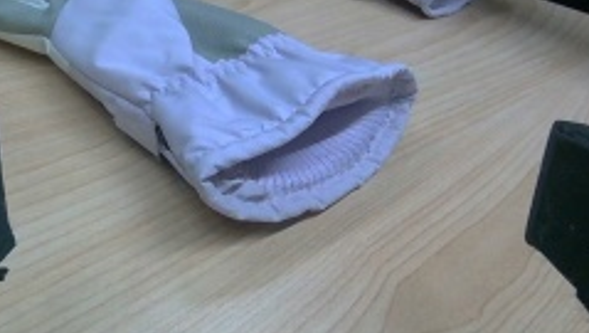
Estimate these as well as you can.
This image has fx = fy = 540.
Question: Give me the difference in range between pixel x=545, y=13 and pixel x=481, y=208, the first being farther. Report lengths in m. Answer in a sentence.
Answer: Behind pixel x=481, y=208, at a greater camera distance, sits pixel x=545, y=13, by 0.200 meters.

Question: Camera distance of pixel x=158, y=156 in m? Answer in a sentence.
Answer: The scene depth at pixel x=158, y=156 is 0.207 meters.

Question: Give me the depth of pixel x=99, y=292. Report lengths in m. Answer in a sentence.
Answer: Pixel x=99, y=292 sits 0.157 meters from the camera.

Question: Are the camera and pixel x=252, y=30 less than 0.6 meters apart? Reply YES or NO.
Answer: YES

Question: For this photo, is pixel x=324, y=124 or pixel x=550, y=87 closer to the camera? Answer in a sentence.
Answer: Depth-wise, of pixel x=324, y=124 and pixel x=550, y=87, the nearer is pixel x=324, y=124.

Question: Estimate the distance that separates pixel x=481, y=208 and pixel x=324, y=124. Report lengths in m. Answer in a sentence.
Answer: Going straight from pixel x=481, y=208 to pixel x=324, y=124 covers 0.068 meters.

